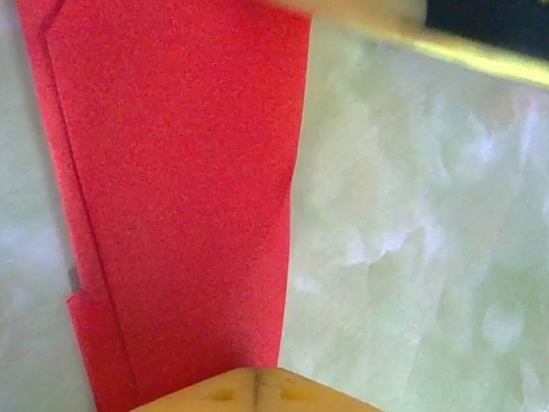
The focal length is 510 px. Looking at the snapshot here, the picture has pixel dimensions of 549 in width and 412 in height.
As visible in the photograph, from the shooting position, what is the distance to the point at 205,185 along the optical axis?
88 mm

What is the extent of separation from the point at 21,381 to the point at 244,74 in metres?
0.061

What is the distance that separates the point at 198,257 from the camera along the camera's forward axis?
0.088 m

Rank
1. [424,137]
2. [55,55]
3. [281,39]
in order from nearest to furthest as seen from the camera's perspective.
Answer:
1. [55,55]
2. [281,39]
3. [424,137]

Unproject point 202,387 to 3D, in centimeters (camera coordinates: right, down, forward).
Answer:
(-1.1, 2.9, 8.1)

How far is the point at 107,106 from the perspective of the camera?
0.248ft

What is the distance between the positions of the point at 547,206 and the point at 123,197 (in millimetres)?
156

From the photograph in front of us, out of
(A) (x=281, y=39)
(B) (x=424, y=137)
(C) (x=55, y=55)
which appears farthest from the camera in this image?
(B) (x=424, y=137)

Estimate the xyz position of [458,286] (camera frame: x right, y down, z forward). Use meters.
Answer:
(0.051, 0.022, 0.145)

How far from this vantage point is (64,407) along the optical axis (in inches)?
2.94

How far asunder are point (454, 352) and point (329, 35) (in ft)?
0.306

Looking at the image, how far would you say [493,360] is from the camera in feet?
0.523

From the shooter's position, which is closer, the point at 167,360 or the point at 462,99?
the point at 167,360

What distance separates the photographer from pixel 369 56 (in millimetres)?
117

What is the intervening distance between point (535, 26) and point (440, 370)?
10.3 centimetres

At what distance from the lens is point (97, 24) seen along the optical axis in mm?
74

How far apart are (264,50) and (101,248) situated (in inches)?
1.82

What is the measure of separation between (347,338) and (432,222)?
41mm

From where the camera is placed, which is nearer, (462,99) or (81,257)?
(81,257)

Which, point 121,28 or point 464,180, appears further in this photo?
point 464,180

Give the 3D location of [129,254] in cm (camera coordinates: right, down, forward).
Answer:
(-2.3, 0.8, 8.0)

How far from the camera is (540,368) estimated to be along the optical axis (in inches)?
7.16

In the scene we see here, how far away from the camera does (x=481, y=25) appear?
0.206 feet
